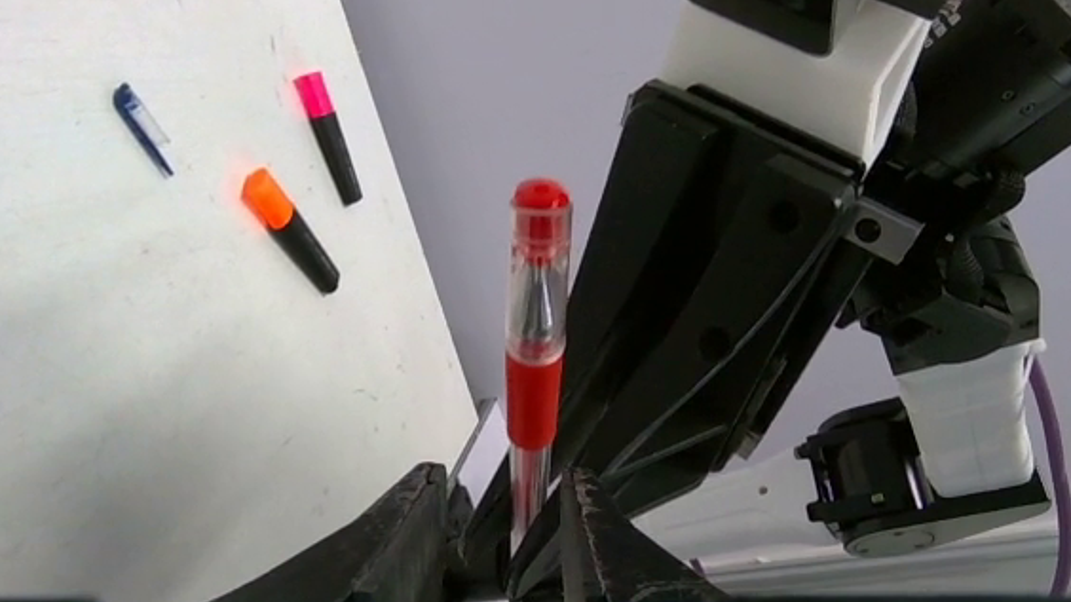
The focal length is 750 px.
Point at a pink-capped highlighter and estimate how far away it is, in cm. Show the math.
Pixel: (312, 92)
Endpoints: (306, 74), (352, 205)
Size in pixels = √((352 − 306)² + (205 − 74)²) = 139 px
Physical size ≈ 10.6 cm
Depth = focal length × physical size / size in pixels = 750 × 10.6 / 139 = 57.2 cm
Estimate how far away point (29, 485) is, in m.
0.308
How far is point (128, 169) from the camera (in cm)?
39.4
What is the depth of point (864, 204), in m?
0.175
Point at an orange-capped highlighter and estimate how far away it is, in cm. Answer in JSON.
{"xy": [266, 200], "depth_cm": 49.5}
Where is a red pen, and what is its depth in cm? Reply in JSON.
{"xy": [540, 363], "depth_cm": 13.2}
